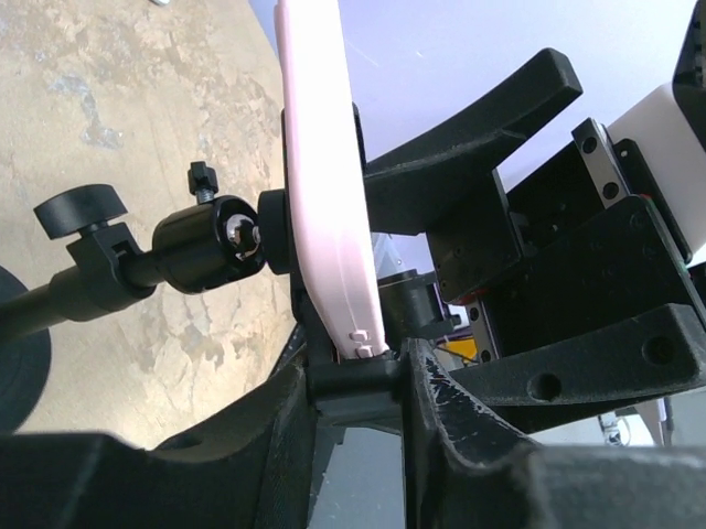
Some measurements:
Between the spot at pixel x=610, y=373 and the spot at pixel x=253, y=126, what's the distance?
a. 171.7 centimeters
b. 114.1 centimeters
c. 50.3 centimeters
d. 75.8 centimeters
Answer: c
Give the depth of the spot at pixel x=701, y=323 relative to the camera.
a. 7.7 centimeters
b. 12.3 centimeters
Answer: b
quick check: the spot at pixel x=253, y=126 or the spot at pixel x=193, y=308 closer to cam?
a. the spot at pixel x=193, y=308
b. the spot at pixel x=253, y=126
Answer: a
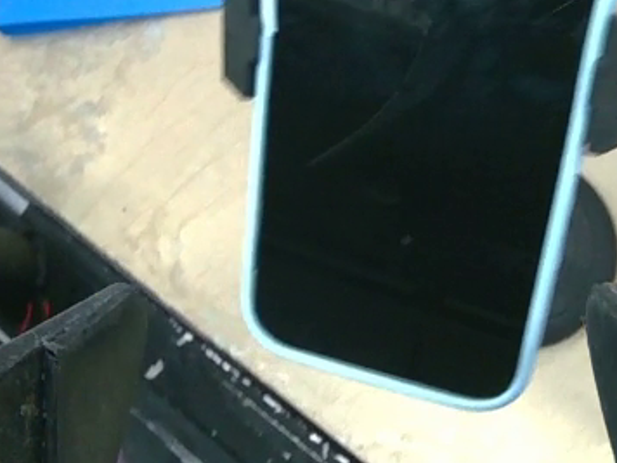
Between the spot at pixel x=458, y=273 and the spot at pixel x=295, y=313, what's the distance?
a. 9.6 centimeters
b. 4.4 centimeters
c. 21.1 centimeters
Answer: b
Give the depth of the spot at pixel x=458, y=273 relative to the camera.
a. 30.4 centimeters
b. 17.3 centimeters
c. 53.5 centimeters
Answer: b
quick check: the spot at pixel x=115, y=231 or the spot at pixel x=598, y=18 closer to cam?
a. the spot at pixel x=115, y=231
b. the spot at pixel x=598, y=18
Answer: b
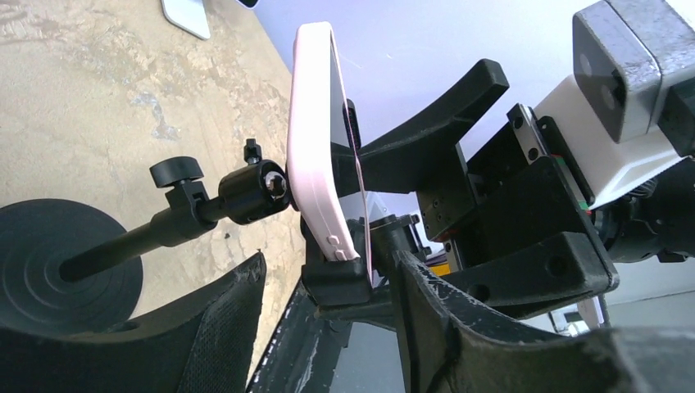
Between the spot at pixel x=429, y=147 and the spot at pixel x=642, y=316, what's the distance?
a. 733.9 centimeters
b. 351.3 centimeters
Answer: b
Give the depth of the spot at pixel x=429, y=147 relative to the camera.
a. 20.4 centimeters
b. 11.5 centimeters
Answer: a
quick check: the spot at pixel x=292, y=375 or the spot at pixel x=246, y=308 closer to cam?
a. the spot at pixel x=246, y=308
b. the spot at pixel x=292, y=375
Answer: a
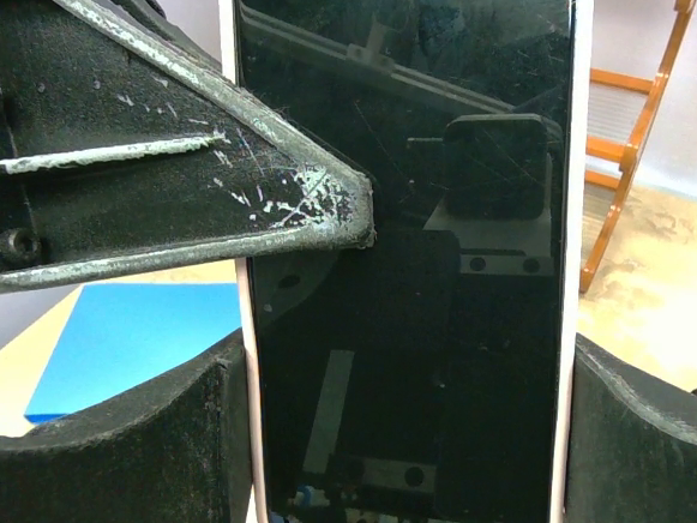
Between the spot at pixel x=283, y=49 and the spot at pixel x=308, y=214, what's the distance?
a. 1.7 centimeters
b. 3.5 centimeters
Answer: b
Give the depth of the spot at pixel x=130, y=418 relative to the camera.
a. 11.2 centimeters
b. 16.1 centimeters
c. 5.4 centimeters
d. 7.7 centimeters
Answer: d
quick check: the spot at pixel x=478, y=94 or the spot at pixel x=690, y=76 closer to cam?
a. the spot at pixel x=478, y=94
b. the spot at pixel x=690, y=76
Answer: a
